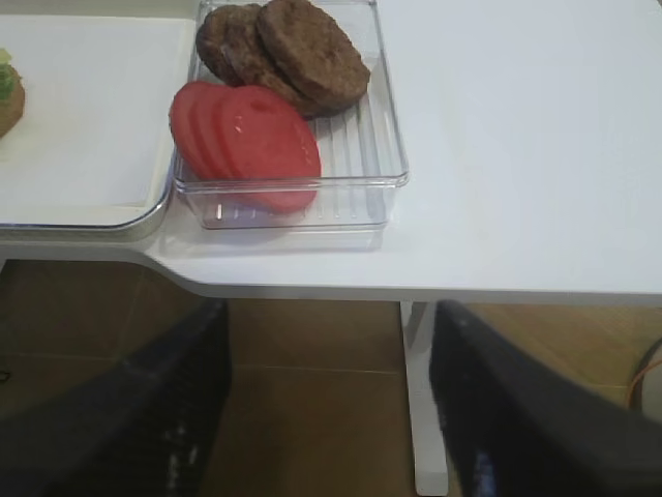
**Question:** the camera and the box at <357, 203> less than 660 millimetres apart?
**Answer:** Yes

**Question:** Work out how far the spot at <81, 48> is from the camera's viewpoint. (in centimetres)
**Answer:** 41.8 centimetres

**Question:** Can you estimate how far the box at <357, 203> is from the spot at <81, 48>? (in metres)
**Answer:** 0.271 metres

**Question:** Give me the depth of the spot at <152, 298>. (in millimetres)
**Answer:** 1184 millimetres

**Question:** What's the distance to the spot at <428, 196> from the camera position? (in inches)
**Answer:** 13.6 inches

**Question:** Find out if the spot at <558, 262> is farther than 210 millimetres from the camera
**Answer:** Yes

